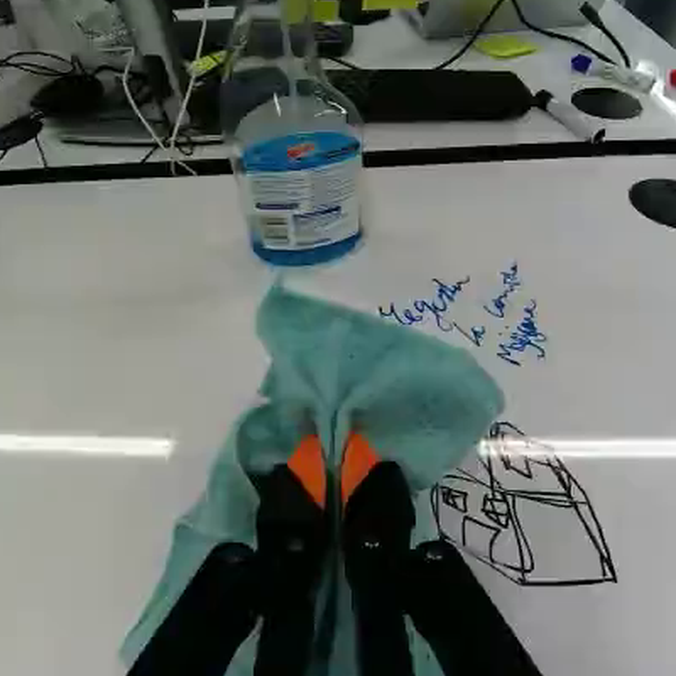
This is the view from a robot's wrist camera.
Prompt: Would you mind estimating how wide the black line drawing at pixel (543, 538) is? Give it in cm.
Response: 10.2 cm

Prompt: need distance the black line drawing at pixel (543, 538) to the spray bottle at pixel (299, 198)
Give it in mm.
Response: 308 mm

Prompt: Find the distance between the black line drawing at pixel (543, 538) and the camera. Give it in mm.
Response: 250 mm

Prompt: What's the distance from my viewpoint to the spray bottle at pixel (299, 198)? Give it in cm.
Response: 33.7 cm

